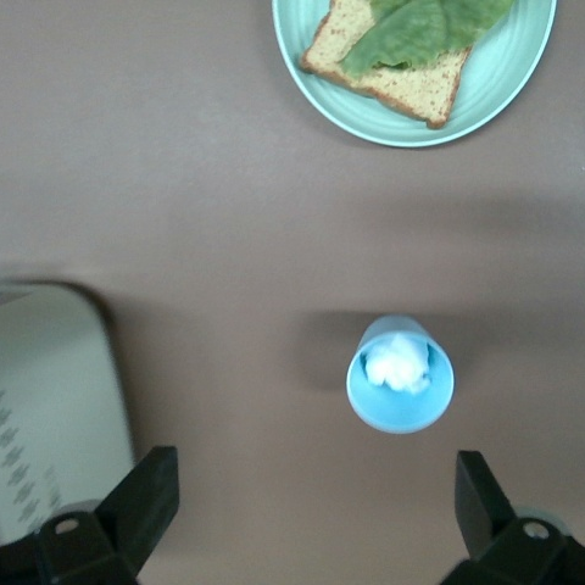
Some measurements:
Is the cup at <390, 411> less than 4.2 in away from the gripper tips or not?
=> no
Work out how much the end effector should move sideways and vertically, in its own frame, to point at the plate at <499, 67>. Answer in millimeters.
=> 123 mm to the right, then 217 mm up
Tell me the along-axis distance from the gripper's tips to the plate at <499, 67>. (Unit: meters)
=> 0.207 m
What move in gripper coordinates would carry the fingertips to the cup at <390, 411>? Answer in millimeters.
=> 44 mm to the right, then 46 mm down, then 206 mm forward
